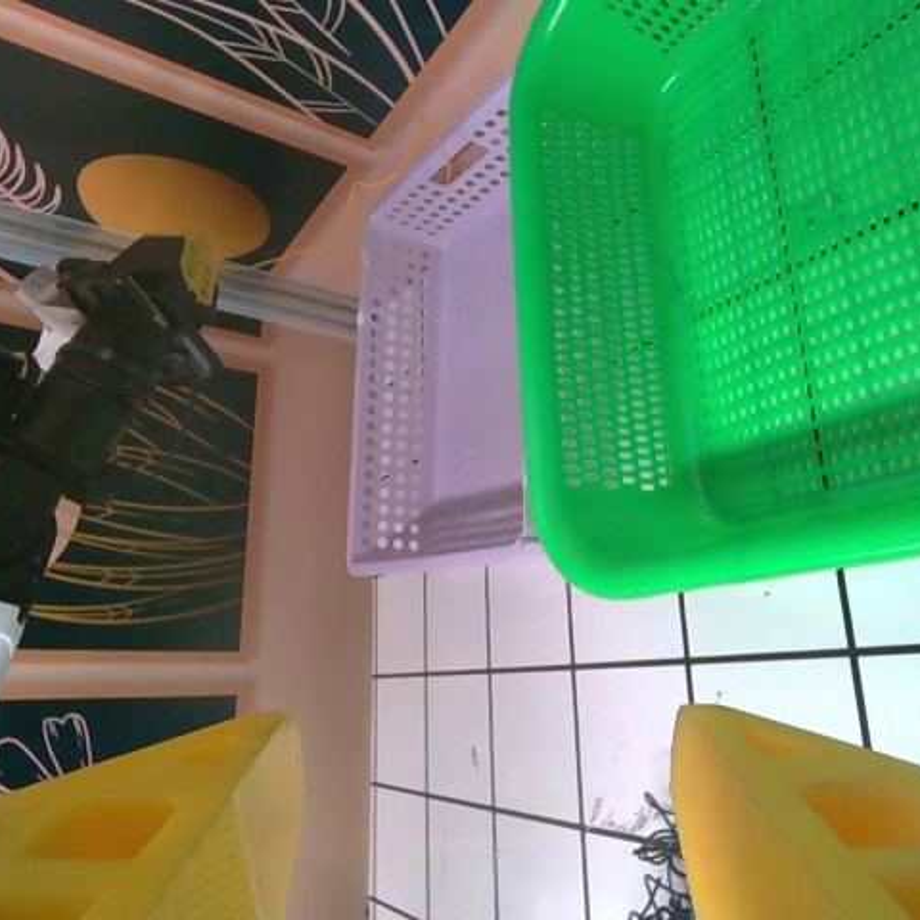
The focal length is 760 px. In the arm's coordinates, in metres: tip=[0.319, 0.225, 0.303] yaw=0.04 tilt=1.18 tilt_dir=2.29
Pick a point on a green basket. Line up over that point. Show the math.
Green basket: pixel (815, 252)
Spot straight below the gripper: right of the picture
Offset right in the picture: about -0.101 m
Offset up in the picture: about 0.234 m
Picture right, in the arm's axes = (cos(yaw), sin(yaw)) = (cos(0.04), sin(0.04)) = (0.999, 0.040)
Picture up, in the arm's axes = (-sin(yaw), cos(yaw)) = (-0.040, 0.999)
Move = offset right * picture right + offset up * picture up = -0.101 * (0.999, 0.040) + 0.234 * (-0.040, 0.999) = (-0.110, 0.230) m
Target = tip + move = (0.319, 0.225) + (-0.110, 0.230) = (0.209, 0.455) m
Distance to move = sqrt((-0.110)^2 + 0.230^2) = 0.255 m
Lined up already (within 0.02 m)? 0.255 >= 0.02, so no
